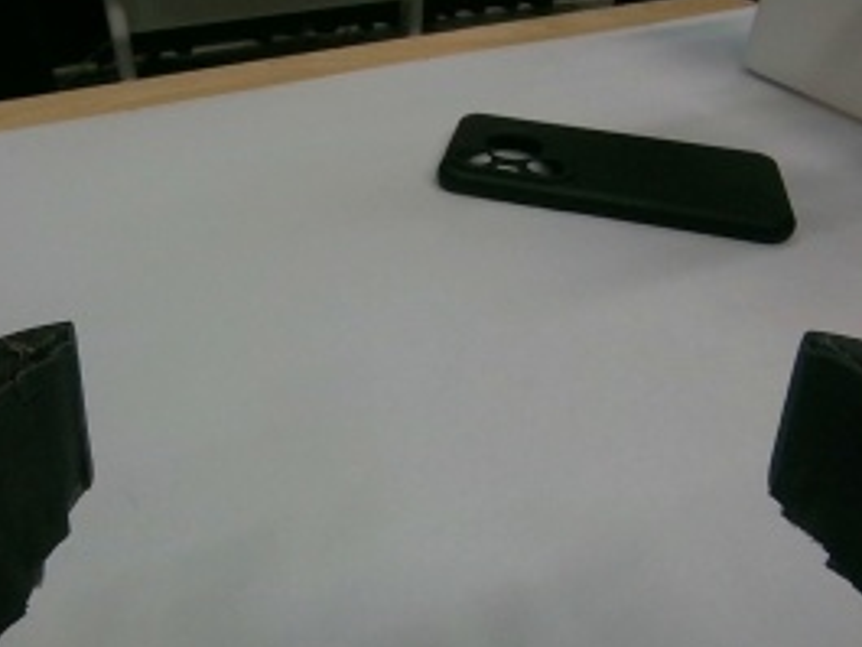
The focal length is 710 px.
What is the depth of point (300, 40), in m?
2.179
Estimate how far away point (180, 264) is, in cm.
29.6
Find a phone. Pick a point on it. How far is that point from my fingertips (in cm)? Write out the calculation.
Where the fingertips would meet: pixel (424, 376), depth ~ 11.4 cm
Phone: pixel (681, 186), depth ~ 33.3 cm
Forward = object depth - fingertip depth = 33.3 - 11.4 = 21.9 cm
Right of the fingertips ~ 14.0 cm
Down from the fingertips ~ -7.5 cm
Straight-line distance = sqrt(forward**2 + right**2 + down**2) = sqrt(21.9**2 + 14.0**2 + (-7.5)**2) = 27.1 cm
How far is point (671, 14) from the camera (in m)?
0.614
